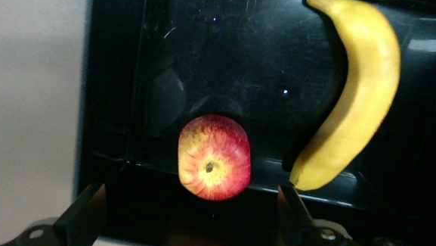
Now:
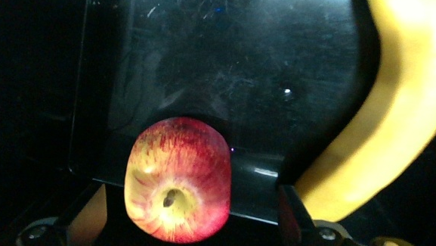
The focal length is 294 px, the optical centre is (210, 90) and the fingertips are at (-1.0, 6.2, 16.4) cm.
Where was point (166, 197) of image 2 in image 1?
[207, 166]
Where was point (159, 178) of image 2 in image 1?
[203, 152]
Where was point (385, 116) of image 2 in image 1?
[353, 103]
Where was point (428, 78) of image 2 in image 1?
[377, 74]
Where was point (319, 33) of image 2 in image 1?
[304, 49]
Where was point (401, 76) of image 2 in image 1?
[361, 74]
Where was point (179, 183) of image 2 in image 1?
[216, 155]
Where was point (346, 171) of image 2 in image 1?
[330, 144]
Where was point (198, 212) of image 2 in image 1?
[230, 175]
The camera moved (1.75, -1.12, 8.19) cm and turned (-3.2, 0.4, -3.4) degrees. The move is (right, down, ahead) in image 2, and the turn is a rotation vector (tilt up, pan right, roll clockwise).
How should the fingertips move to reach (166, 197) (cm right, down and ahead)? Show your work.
Same point in image 1: (207, 166)
Lens distortion: small
With the camera's turn undone = (207, 166) rotated by (3.2, -0.4, 3.4) degrees = (201, 148)
Parallax in y = 148 - 197 = -49 px
Pixels from centre = 148 - 90 = 58 px
Depth = (focal length * move down - pixels from centre * move ahead) / parallax = (294 * (-1.12) - 58 * 8.19) / (-49) = (-329.28 - 475.02) / (-49) = -804.3 / (-49) = 16.4 cm
Right of the camera = (x - centre x) * depth / focal length = (166 - 210) * 16.4 / 294 = -2.5 cm
Down from the camera = (y - centre y) * depth / focal length = (197 - 90) * 16.4 / 294 = 6.0 cm
From the fingertips = (right, down, depth) - fingertips = (-2.5, 6.0, 16.4) - (-1.0, 6.2, 16.4) = (-1.5, -0.2, 0.0) cm
Between the fingers? yes
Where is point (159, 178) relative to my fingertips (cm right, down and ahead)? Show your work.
Same point in image 1: (203, 152)
Lens distortion: small
With the camera's turn undone = (203, 152) rotated by (3.2, -0.4, 3.4) degrees = (198, 134)
Parallax in y = 134 - 178 = -44 px
Pixels from centre = 134 - 90 = 44 px
Depth = (focal length * move down - pixels from centre * move ahead) / parallax = (294 * (-1.12) - 44 * 8.19) / (-44) = (-329.28 - 360.36) / (-44) = -689.64 / (-44) = 15.7 cm
Right of the camera = (x - centre x) * depth / focal length = (159 - 210) * 15.7 / 294 = -2.7 cm
Down from the camera = (y - centre y) * depth / focal length = (178 - 90) * 15.7 / 294 = 4.7 cm
From the fingertips = (right, down, depth) - fingertips = (-2.7, 4.7, 15.7) - (-1.0, 6.2, 16.4) = (-1.7, -1.5, -0.7) cm
Between the fingers? maybe
